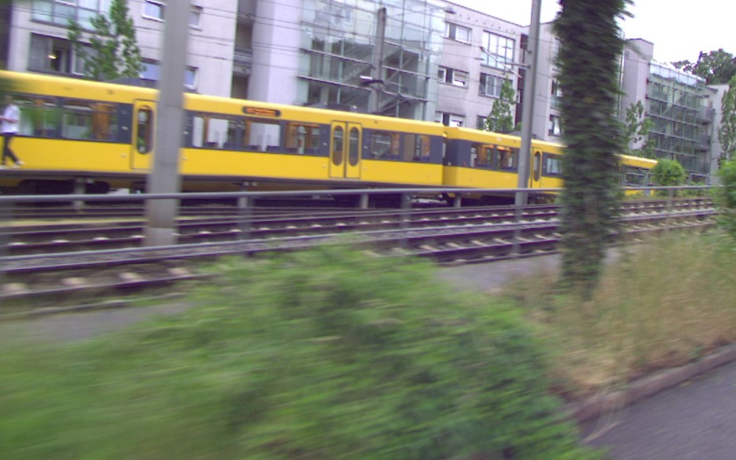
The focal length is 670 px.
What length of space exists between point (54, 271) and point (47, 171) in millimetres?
10487

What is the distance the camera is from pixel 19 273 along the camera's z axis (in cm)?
819

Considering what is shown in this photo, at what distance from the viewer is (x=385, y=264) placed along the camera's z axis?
9.61m

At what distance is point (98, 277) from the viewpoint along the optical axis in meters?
8.71

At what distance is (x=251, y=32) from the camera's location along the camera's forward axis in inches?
1391

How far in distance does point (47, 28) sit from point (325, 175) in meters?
13.0

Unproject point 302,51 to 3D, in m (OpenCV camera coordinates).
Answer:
(-3.32, -8.68, 33.51)

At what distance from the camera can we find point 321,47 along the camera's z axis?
36.2 m

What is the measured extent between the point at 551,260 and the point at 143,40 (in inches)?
1065

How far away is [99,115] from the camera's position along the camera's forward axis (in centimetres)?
2181

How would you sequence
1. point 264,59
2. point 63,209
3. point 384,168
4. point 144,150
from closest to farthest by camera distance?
point 63,209, point 144,150, point 384,168, point 264,59

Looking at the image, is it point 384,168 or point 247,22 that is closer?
point 384,168

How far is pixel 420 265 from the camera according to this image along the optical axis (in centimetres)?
814

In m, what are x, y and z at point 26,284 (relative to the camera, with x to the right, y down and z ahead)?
(-4.00, 0.60, 8.11)

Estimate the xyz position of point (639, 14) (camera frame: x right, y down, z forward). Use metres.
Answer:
(2.51, -1.92, 6.00)

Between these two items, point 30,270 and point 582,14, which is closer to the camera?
point 582,14

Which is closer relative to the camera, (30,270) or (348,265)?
(30,270)

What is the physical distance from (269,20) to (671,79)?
4583cm

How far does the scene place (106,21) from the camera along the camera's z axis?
1117 inches

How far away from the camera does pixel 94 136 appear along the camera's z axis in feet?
70.7

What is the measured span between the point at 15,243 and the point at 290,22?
2509cm

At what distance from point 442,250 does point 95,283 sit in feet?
16.1

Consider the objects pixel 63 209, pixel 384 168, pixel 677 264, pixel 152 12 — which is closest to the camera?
pixel 677 264
